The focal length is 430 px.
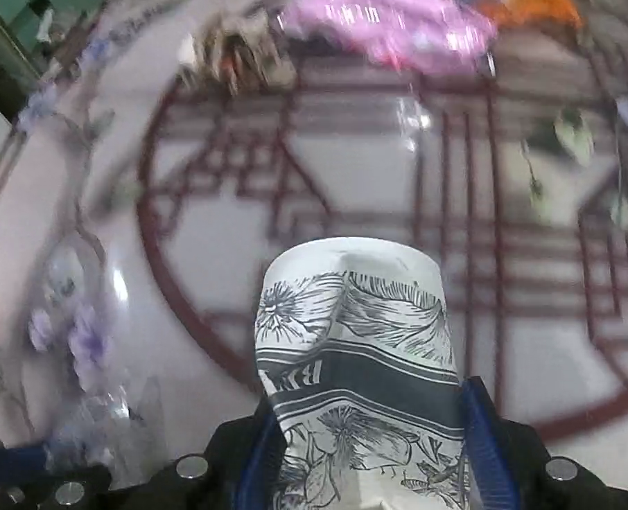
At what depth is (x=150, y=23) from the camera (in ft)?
1.265

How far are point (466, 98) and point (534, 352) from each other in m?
0.165

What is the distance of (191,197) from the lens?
10.22 inches

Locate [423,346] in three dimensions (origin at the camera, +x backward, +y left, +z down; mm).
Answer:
(-99, -26, 22)

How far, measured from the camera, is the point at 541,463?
0.227ft

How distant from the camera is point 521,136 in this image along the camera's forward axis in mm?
229

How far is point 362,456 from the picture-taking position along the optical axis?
9.7 cm

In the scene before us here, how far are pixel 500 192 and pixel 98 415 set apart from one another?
26.1cm

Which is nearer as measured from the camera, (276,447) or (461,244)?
(276,447)

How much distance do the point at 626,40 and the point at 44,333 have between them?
0.499 m

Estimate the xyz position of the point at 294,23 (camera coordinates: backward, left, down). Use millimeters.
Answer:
(-280, 19, -169)

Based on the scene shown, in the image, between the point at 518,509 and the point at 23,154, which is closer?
the point at 518,509

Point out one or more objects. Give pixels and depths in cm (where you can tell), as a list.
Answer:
- clear wrapper (111, 426)
- patterned table (513, 231): 20.5 cm
- pink wrapper (389, 21): 25.1 cm
- crushed paper cup (353, 315): 9.9 cm

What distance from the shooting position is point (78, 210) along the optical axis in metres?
0.283

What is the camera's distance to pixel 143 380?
0.215 m

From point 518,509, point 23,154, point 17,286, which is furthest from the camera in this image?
point 23,154

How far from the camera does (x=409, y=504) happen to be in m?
0.094

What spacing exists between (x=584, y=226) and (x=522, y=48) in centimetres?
15.6
